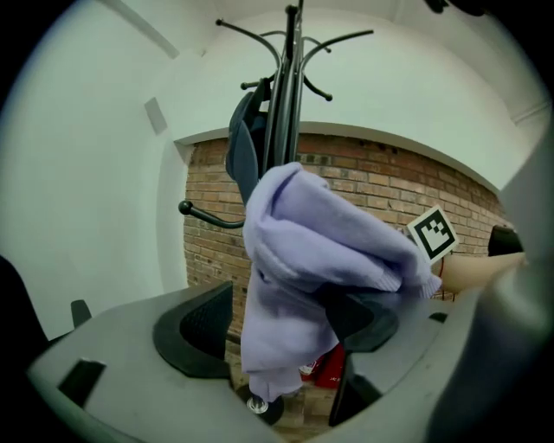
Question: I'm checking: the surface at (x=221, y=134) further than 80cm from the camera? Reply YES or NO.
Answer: NO

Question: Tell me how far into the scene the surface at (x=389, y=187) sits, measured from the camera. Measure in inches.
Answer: 20.1

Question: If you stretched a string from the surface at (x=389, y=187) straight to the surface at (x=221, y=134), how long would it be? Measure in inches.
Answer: 34.9

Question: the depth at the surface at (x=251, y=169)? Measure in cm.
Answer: 17.1

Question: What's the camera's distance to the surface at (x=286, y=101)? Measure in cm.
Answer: 17.7

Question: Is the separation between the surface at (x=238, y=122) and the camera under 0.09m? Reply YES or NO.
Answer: NO

